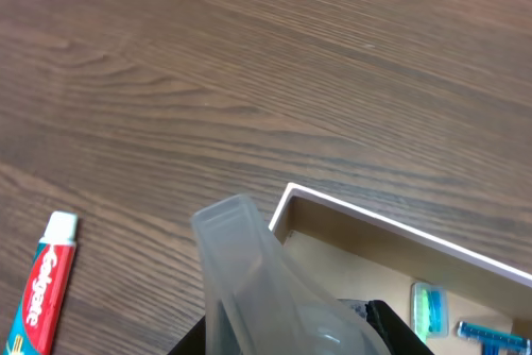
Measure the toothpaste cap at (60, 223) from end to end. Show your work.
True span ≈ 2.1 cm
Edge pixels: (58, 241), (63, 212)
Apparent span = sqrt((63 - 58)^2 + (241 - 212)^2) = 29 px
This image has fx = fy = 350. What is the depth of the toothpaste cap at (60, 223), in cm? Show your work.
Depth = focal length * true span / apparent span = 350 * 2.1 / 29 = 25.3 cm
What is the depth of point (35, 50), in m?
0.31
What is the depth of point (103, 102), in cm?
29.6
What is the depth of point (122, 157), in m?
0.28
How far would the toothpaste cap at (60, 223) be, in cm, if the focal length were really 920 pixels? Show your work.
Depth = focal length * true span / apparent span = 920 * 2.1 / 29 = 66.6 cm
